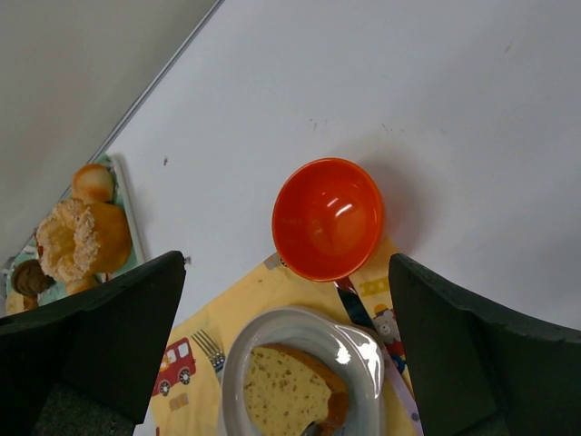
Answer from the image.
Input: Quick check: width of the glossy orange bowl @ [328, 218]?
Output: 11 cm
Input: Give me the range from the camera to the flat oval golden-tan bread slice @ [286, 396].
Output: 33 cm
